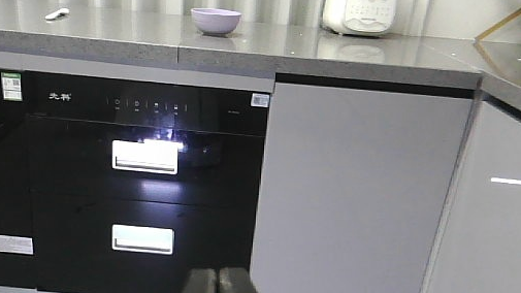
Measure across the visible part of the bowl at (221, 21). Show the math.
Real size ≈ 11.2 cm
Edges: (194, 21), (237, 21)
Size in pixels = 237 - 194 = 43 px
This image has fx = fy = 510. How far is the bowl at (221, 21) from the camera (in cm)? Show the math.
Depth = focal length * real size / size in pixels = 510 * 11.2 / 43 = 132.8 cm
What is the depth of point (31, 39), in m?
1.171
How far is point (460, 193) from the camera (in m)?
1.226
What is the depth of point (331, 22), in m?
1.601
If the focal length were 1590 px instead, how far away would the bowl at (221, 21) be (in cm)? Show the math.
Depth = focal length * real size / size in pixels = 1590 * 11.2 / 43 = 414.1 cm
